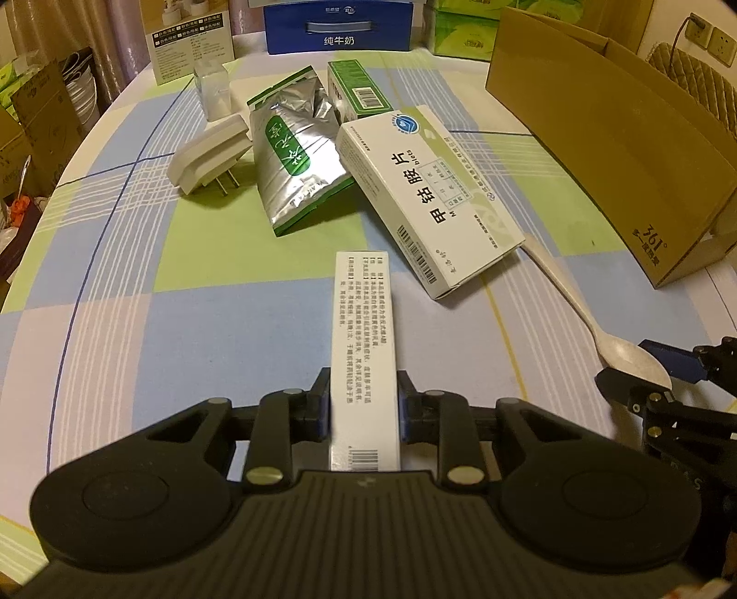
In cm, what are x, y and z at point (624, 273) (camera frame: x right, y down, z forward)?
(21.1, -1.7, 22.2)

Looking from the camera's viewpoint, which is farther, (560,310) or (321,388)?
(560,310)

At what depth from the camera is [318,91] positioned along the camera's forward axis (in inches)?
11.29

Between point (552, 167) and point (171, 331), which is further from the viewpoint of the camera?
point (552, 167)

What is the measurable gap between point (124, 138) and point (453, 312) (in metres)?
0.41

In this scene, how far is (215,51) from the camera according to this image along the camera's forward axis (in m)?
0.39

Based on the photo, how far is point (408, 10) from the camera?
1.267 feet

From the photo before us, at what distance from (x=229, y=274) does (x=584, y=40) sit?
0.53 m

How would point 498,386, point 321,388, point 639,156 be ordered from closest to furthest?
point 321,388
point 498,386
point 639,156

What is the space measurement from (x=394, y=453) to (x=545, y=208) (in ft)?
0.78

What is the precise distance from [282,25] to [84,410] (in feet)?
1.75

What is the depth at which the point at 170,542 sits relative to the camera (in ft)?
0.12

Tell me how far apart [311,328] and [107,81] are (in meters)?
1.64

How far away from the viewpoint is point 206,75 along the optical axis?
27.3 cm

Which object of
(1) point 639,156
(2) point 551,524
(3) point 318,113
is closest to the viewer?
(2) point 551,524

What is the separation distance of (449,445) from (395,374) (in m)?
0.06

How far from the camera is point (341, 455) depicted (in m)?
0.12

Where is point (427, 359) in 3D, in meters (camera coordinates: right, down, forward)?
(0.033, 0.035, 0.180)

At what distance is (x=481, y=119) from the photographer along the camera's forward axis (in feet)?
1.10

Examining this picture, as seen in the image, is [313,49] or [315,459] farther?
[313,49]

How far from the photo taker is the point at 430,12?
39.8 centimetres

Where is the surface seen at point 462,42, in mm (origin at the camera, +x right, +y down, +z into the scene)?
(153, -401, 423)

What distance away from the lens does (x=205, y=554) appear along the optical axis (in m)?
0.04
